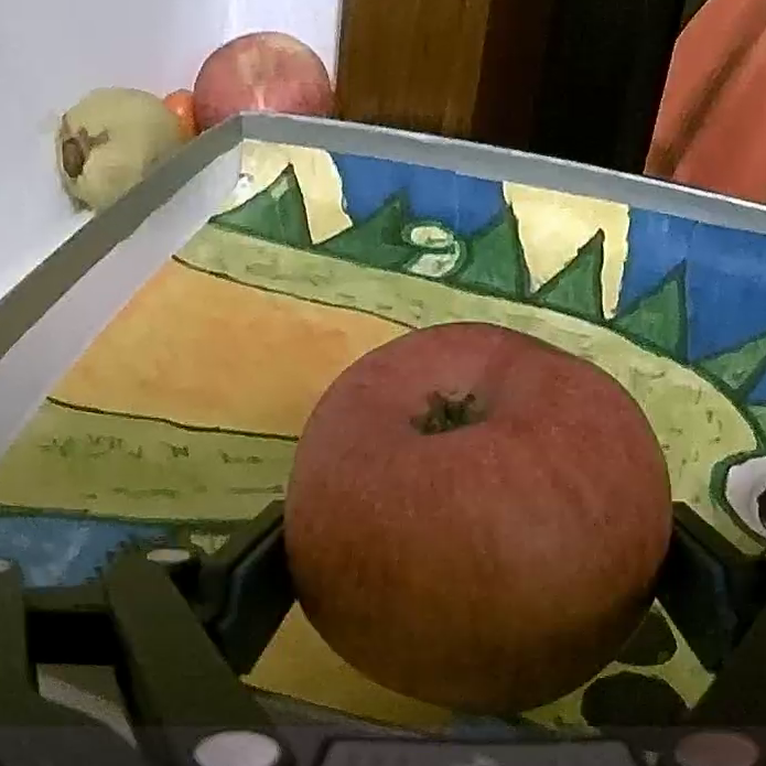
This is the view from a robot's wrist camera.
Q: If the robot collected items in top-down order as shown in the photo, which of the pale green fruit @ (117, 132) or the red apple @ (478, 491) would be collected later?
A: the red apple
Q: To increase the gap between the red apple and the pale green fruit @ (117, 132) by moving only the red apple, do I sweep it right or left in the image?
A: right
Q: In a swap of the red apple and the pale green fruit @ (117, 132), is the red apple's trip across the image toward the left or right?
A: left
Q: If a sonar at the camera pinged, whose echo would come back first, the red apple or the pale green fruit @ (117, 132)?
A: the red apple
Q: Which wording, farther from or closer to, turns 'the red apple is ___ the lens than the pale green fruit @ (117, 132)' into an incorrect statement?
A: farther from
